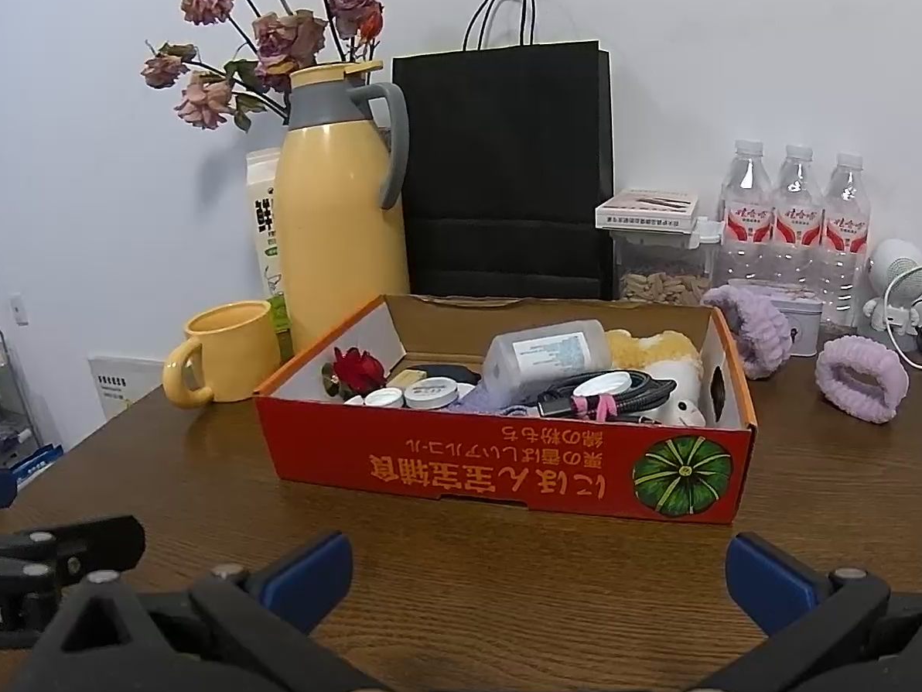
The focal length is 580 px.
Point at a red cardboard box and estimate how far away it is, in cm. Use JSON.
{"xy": [554, 464], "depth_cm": 34.1}
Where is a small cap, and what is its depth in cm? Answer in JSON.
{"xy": [434, 391], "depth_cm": 42.1}
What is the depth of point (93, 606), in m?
0.064
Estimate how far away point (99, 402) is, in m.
1.149
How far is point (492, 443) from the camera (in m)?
0.341
